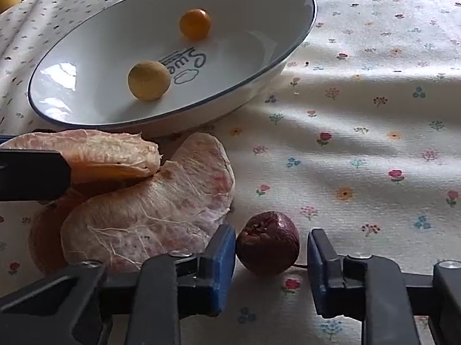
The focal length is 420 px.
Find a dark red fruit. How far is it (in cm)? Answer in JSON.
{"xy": [267, 242], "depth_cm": 14.0}
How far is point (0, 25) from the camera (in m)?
0.50
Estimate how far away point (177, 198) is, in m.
0.16
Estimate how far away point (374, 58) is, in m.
0.27
